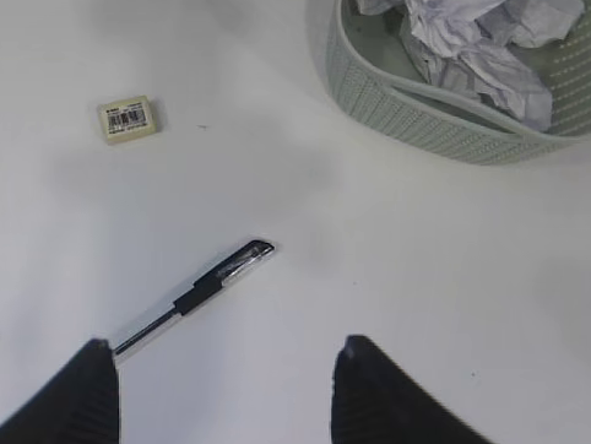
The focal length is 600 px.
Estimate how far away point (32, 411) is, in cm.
8.8
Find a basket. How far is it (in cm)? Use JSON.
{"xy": [377, 85], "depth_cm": 30.2}
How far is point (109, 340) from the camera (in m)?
0.35
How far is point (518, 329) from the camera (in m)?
0.36
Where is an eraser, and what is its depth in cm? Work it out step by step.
Pixel: (125, 119)
Opposite edges: (102, 126), (151, 114)
Size in the image = √((151 − 102)² + (126 − 114)²) = 50 px
True size ≈ 3.1 cm
Depth = focal length × true size ÷ size in the image = 600 × 3.1 ÷ 50 = 37.2 cm
